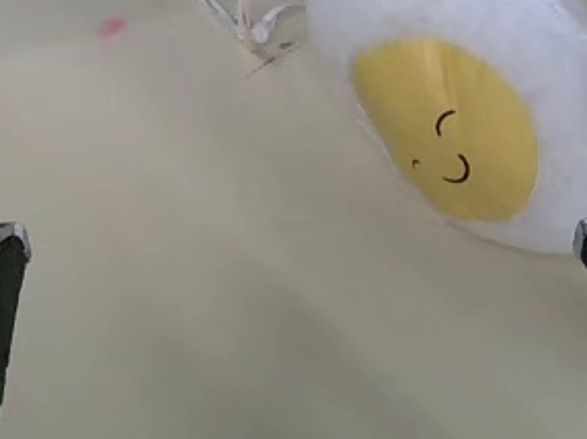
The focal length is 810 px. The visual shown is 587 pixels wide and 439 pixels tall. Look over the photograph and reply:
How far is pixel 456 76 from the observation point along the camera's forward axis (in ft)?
0.586

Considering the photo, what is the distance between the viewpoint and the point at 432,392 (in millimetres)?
185

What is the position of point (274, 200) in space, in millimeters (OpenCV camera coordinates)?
(-5, -5, 207)

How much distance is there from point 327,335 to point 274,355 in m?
0.014

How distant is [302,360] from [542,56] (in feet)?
0.274

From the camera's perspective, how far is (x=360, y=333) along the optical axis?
192mm

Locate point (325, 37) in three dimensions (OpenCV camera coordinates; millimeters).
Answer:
(8, -46, 203)

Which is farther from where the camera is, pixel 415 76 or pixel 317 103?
pixel 317 103

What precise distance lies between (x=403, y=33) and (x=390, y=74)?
11mm

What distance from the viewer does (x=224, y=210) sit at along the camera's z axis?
0.204 meters

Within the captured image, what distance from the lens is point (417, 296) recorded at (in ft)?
0.650

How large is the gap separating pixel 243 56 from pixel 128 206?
0.059 meters

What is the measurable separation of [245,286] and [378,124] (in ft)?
0.176

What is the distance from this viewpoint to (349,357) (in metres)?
0.188

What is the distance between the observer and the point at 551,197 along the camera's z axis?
18.1 cm

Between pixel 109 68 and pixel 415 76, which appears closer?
pixel 415 76

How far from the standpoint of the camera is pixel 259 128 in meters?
0.219

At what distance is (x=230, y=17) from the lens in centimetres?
23.8

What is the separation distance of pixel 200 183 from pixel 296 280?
36 mm

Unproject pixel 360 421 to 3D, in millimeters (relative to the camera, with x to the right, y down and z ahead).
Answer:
(14, 44, 180)
